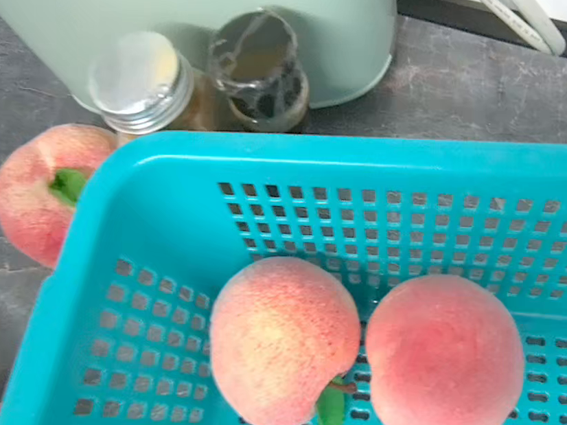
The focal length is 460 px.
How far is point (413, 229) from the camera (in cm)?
20.9
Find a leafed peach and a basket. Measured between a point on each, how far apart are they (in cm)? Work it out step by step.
Leafed peach: at (283, 342), depth: about 19.3 cm
Basket: at (417, 156), depth: about 17.9 cm
Gap across the image: about 8.9 cm
Depth gap = 19.3 - 17.9 = 1.4 cm
Distance = sqrt(gap across the image^2 + depth gap^2) = sqrt(8.9^2 + 1.4^2) = 9.0 cm
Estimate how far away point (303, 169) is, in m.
0.19
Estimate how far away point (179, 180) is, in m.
0.20
